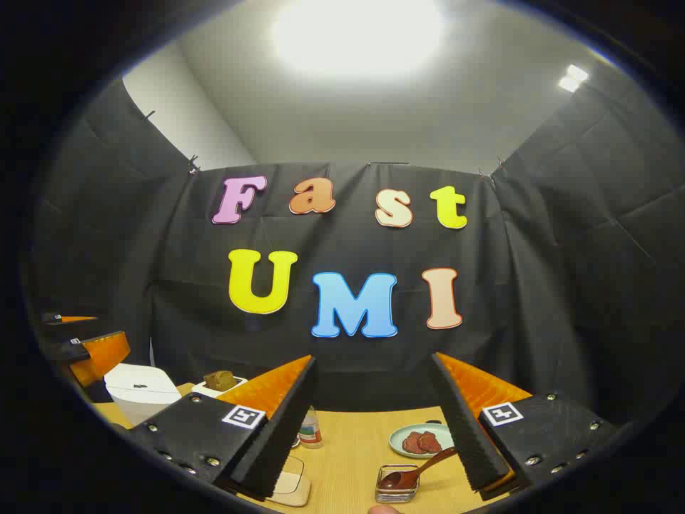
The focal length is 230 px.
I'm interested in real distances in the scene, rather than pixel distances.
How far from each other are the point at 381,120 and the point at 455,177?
1.280m

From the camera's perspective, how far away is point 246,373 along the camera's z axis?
80.9 cm

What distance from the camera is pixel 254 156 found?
8.845 ft

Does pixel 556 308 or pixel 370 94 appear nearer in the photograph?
pixel 556 308

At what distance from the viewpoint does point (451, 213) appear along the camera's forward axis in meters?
1.102

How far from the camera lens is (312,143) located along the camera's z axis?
244.3cm

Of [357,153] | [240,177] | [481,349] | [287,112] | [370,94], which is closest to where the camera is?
[481,349]

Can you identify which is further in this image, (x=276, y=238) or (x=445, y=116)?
(x=445, y=116)

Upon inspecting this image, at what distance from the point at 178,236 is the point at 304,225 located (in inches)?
28.75

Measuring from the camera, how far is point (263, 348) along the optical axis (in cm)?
84.8

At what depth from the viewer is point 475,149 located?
199.7 centimetres

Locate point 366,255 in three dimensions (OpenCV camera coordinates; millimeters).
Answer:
(104, -5, 1001)

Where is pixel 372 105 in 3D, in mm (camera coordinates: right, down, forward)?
(234, -1681, 1759)

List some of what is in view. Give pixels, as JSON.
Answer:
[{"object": "rice cooker", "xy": [138, 389]}, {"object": "small square glass holder", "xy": [397, 496]}]

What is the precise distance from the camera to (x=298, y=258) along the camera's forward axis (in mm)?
995

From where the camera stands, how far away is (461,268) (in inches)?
37.92

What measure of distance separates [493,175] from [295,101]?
201.8cm

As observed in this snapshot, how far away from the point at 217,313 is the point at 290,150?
8.160 ft
